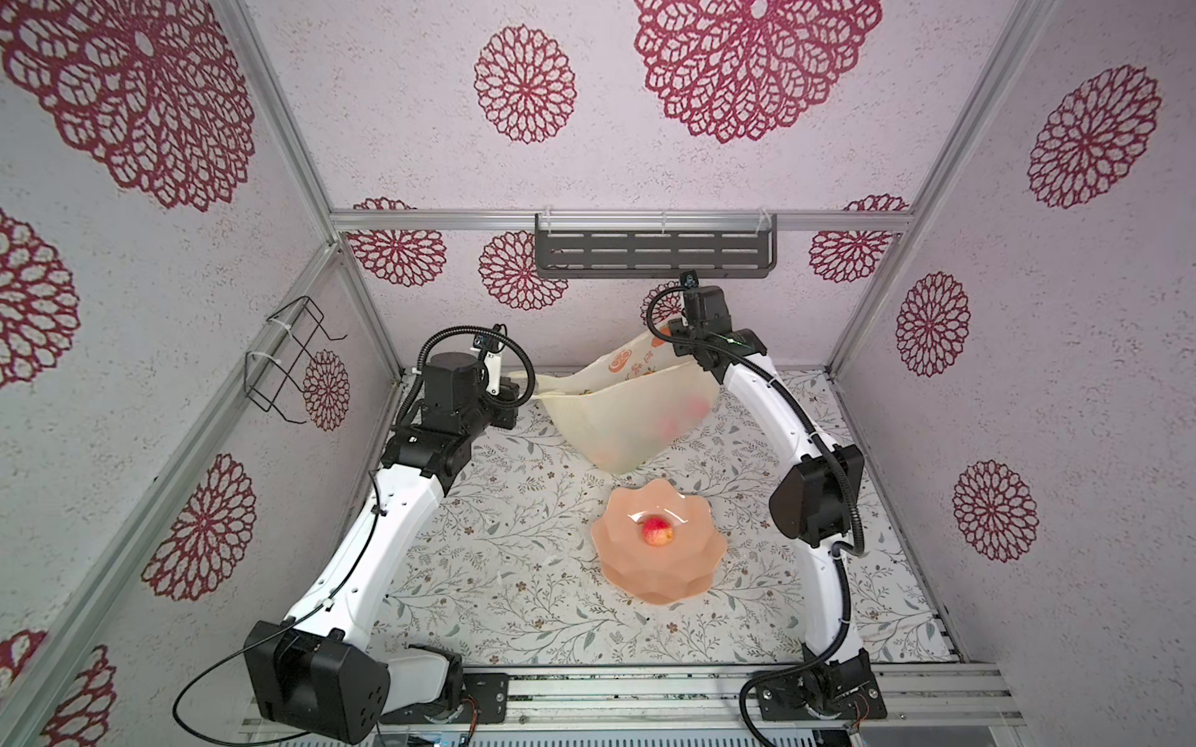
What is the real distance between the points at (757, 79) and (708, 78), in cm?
8.1
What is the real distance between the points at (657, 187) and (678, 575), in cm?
75.5
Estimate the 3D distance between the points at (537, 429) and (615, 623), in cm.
47.3
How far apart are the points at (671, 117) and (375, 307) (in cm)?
76.9
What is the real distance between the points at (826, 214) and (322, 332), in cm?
101.8
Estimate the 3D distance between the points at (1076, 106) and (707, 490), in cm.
82.3
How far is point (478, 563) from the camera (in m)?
0.905
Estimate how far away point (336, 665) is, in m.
0.381
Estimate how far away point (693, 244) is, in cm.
94.3
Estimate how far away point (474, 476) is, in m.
1.032
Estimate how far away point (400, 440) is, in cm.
53.6
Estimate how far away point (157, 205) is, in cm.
58.8
